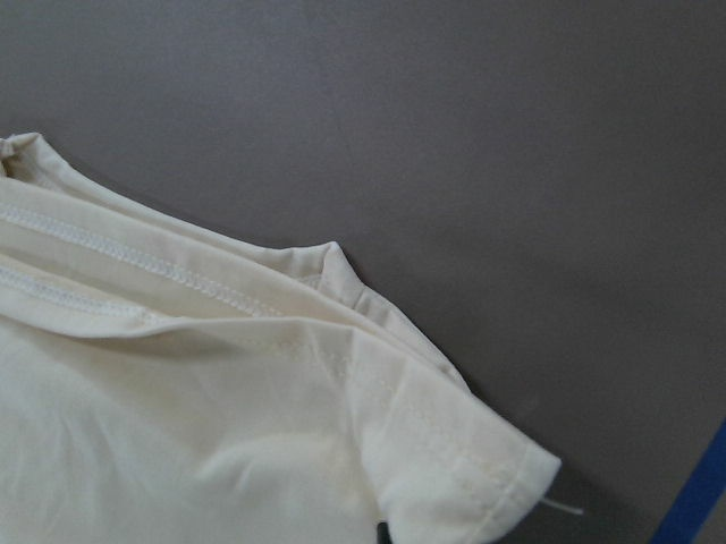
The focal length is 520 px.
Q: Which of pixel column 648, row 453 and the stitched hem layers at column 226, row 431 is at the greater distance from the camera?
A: The stitched hem layers at column 226, row 431.
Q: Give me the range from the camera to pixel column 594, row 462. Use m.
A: 0.174 meters.
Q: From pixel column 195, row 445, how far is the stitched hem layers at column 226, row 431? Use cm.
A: 1.4 centimeters.
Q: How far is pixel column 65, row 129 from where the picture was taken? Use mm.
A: 234 millimeters.
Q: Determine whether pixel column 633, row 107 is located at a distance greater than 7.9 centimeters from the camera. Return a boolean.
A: True
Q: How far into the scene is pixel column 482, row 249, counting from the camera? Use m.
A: 0.184 meters.
